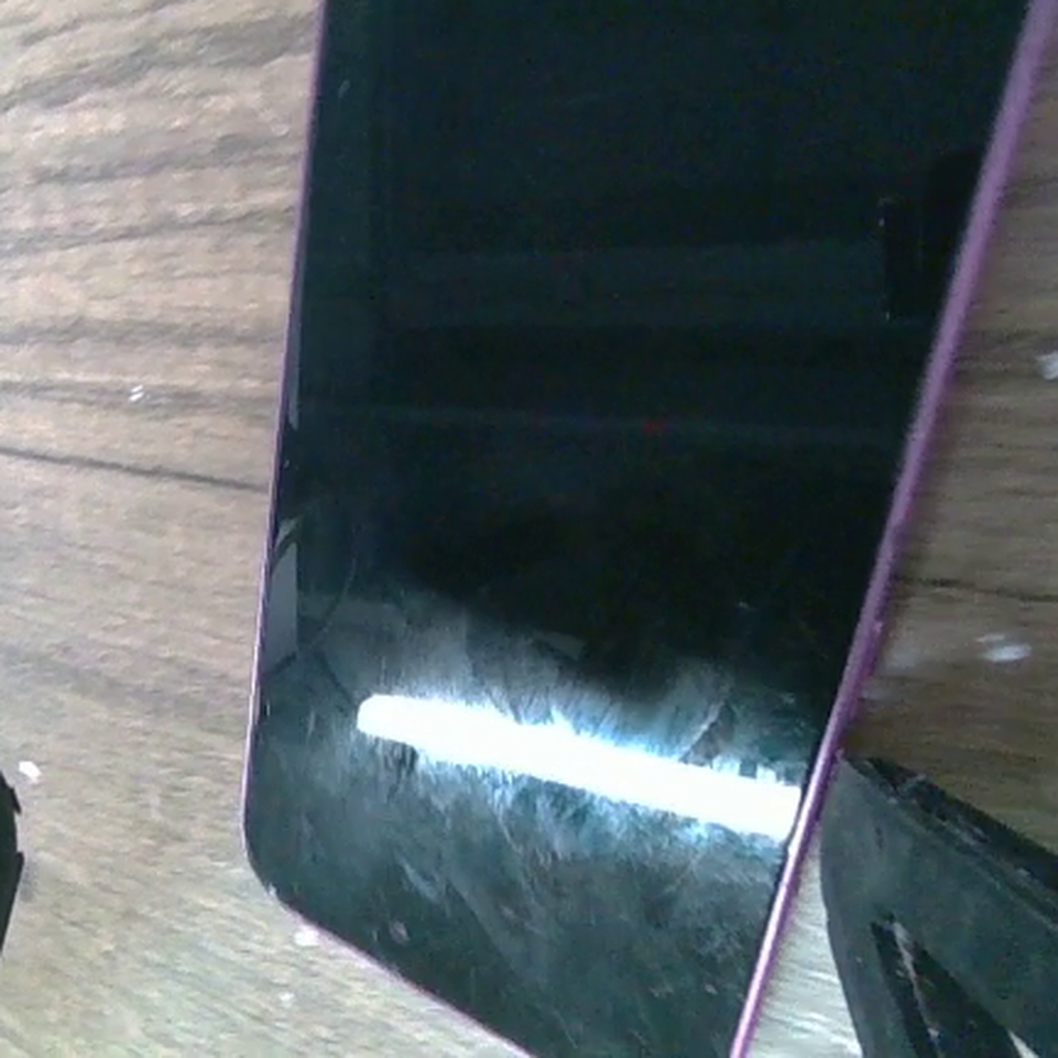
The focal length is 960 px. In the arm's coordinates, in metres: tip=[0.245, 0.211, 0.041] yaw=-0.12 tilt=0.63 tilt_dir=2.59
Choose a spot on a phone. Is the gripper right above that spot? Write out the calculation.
Phone: pixel (660, 150)
Spot straight below the gripper: (513, 737)
Offset right in the image ≈ 0.014 m
Offset up in the image ≈ 0.065 m
Image right, in the arm's axes = (cos(yaw), sin(yaw)) = (cos(-0.12), sin(-0.12)) = (0.993, -0.120)
Image up, in the arm's axes = (-sin(yaw), cos(yaw)) = (0.120, 0.993)
Move = offset right × image right + offset up × image up = 0.014 × (0.993, -0.120) + 0.065 × (0.120, 0.993) = (0.022, 0.063) m
Target = tip + move = (0.245, 0.211) + (0.022, 0.063) = (0.267, 0.274) m
Length of the move = √(0.022² + 0.063²) = 0.067 m
Lined up (within 0.02 m)? 0.067 ≥ 0.02, so no
